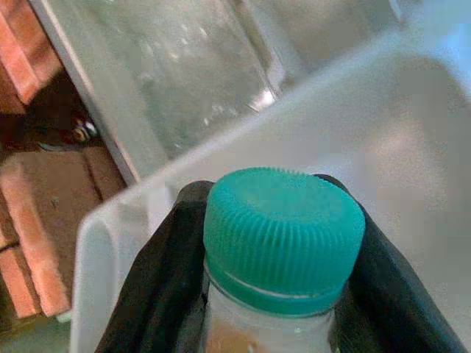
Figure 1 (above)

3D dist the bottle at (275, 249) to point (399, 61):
167 mm
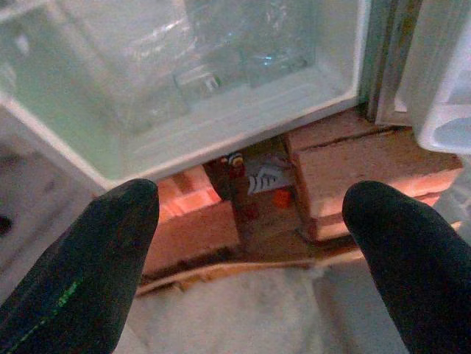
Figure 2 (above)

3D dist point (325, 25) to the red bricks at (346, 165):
199 mm
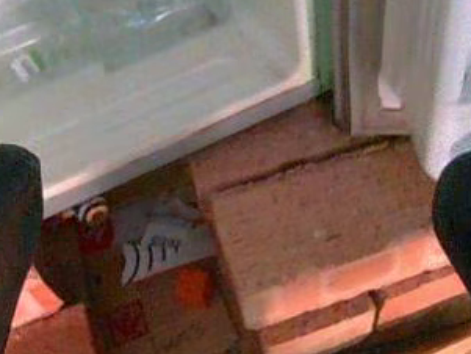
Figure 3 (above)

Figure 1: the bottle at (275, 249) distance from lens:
53 mm
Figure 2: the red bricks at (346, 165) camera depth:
429 mm
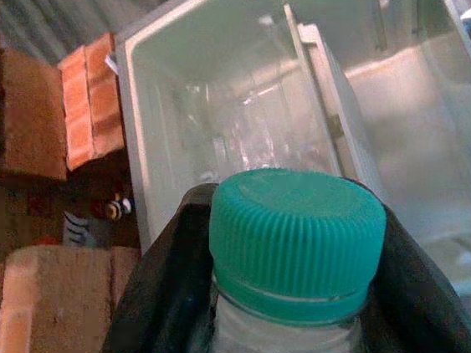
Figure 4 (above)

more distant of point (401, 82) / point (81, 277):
point (401, 82)
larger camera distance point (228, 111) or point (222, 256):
point (228, 111)
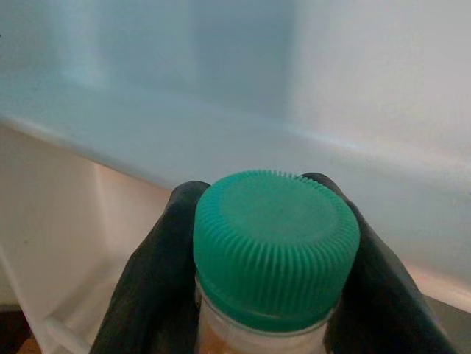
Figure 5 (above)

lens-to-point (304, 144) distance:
143 mm
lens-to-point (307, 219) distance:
62 mm
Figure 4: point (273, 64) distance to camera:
488 mm
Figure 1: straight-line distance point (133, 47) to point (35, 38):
154 mm
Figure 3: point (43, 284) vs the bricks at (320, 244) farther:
point (43, 284)
